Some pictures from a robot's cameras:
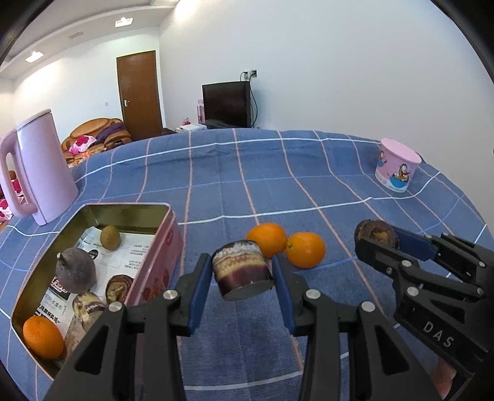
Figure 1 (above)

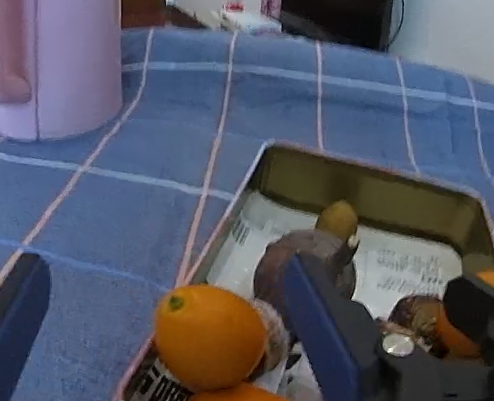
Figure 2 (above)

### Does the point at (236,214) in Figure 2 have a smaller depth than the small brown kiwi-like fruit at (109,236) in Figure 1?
no

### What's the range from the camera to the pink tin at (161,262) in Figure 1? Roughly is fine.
15 cm

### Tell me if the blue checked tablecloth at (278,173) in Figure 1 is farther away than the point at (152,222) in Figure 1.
yes

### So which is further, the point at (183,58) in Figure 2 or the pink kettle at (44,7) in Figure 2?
the point at (183,58) in Figure 2

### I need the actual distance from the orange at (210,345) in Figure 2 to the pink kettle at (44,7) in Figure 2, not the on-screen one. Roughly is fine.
27 cm

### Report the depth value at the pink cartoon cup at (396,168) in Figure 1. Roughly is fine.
27 cm

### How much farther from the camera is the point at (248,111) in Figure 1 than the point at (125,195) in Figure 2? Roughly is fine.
115 cm

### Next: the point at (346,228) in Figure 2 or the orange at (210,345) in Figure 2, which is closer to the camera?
the orange at (210,345) in Figure 2

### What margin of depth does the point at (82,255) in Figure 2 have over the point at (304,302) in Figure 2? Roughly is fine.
12 cm

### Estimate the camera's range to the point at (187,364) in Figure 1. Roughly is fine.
10 cm

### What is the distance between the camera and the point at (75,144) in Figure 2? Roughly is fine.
32 cm

